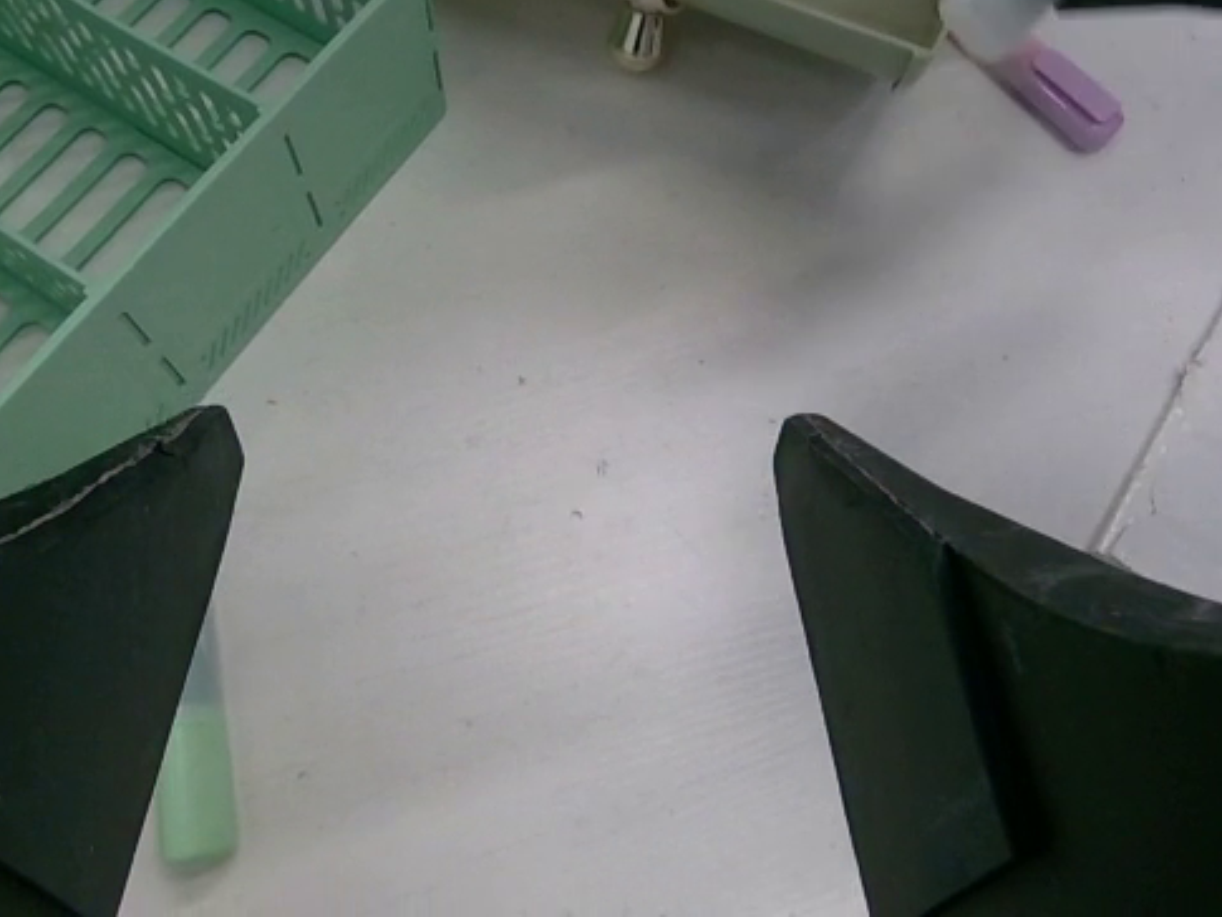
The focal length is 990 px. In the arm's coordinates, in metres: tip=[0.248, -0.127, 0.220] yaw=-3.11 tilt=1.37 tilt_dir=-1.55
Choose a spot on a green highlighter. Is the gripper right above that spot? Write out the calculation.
Green highlighter: at (195, 802)
Spot straight below the gripper: (509, 659)
Error right in the picture ≈ -0.095 m
Error up in the picture ≈ -0.045 m
Picture right, in the arm's axes = (cos(yaw), sin(yaw)) = (cos(-3.11), sin(-3.11)) = (-1.000, -0.032)
Picture up, in the arm's axes = (-sin(yaw), cos(yaw)) = (0.032, -1.000)
Move = error right × picture right + error up × picture up = -0.095 × (-1.000, -0.032) + (-0.045) × (0.032, -1.000) = (0.094, 0.048) m
New position = tip + move = (0.248, -0.127) + (0.094, 0.048) = (0.342, -0.079) m
Length of the move = √(0.094² + 0.048²) = 0.106 m
Lined up (within 0.02 m)? 0.106 ≥ 0.02, so no
